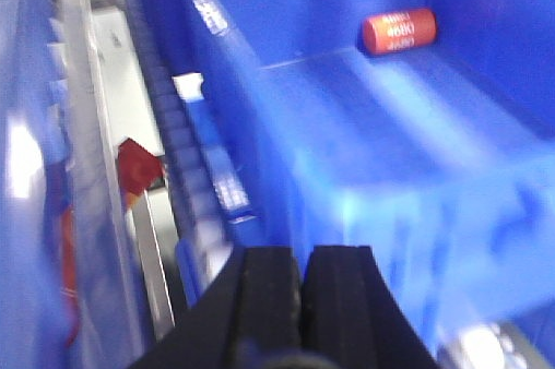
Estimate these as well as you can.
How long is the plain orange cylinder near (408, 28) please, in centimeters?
Somewhere around 8.9 centimeters.
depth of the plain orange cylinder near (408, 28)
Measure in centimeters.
Looks like 64.5 centimeters.
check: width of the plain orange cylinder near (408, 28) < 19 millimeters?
No.
